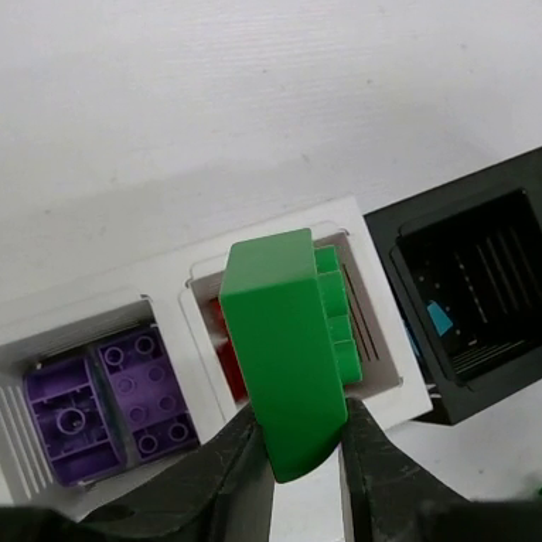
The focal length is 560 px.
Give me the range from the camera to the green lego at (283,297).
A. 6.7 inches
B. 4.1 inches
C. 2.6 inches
B.

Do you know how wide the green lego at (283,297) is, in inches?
1.0 inches

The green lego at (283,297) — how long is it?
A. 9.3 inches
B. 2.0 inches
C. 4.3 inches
B.

